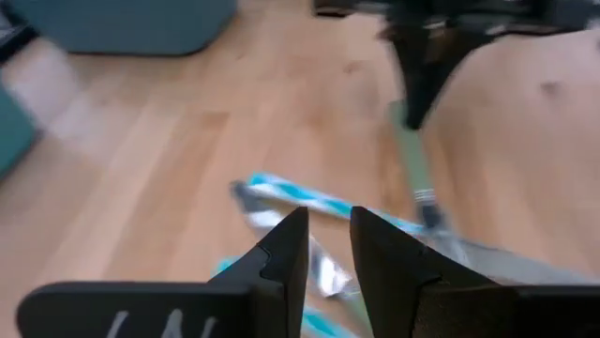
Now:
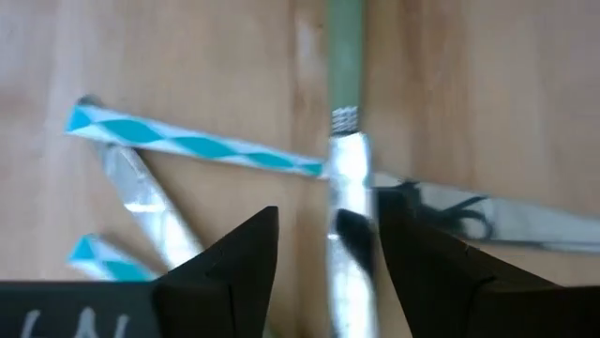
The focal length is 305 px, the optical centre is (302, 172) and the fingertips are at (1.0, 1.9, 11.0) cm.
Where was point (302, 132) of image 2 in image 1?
[390, 215]
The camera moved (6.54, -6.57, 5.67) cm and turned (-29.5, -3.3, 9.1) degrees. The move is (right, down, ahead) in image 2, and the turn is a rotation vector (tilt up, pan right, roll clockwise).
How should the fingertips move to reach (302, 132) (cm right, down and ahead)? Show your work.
In image 1: (390, 215)
Lens distortion: small
Corrected for the turn = (390, 215) rotated by (29.5, 3.3, -9.1) degrees = (410, 34)
Shift in x = 410 - 302 = 108 px
Pixels from centre = 410 - 302 = 108 px
Depth = (focal length * move right - pixels from centre * move ahead) / shift = (305 * 6.54 - 108 * 5.67) / 108 = (1994.7 - 612.36) / 108 = 1382.34 / 108 = 12.8 cm
Right of the camera = (x - centre x) * depth / focal length = (302 - 302) * 12.8 / 305 = 0.0 cm
Down from the camera = (y - centre y) * depth / focal length = (132 - 172) * 12.8 / 305 = -1.7 cm
Offset = (right, down, depth) - fingertips = (0.0, -1.7, 12.8) - (1.0, 1.9, 11.0) = (-1.0, -3.6, 1.8) cm
Would closing now pinch that exact spot? no
